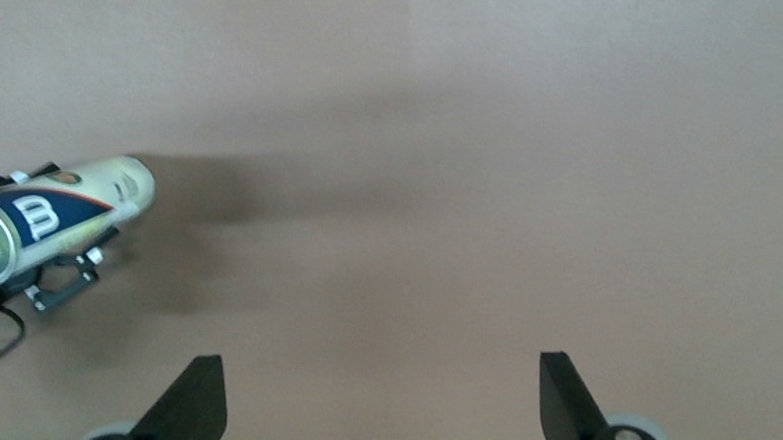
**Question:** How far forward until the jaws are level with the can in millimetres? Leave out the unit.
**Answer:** 292

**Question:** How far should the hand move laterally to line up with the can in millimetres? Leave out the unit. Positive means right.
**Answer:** -314

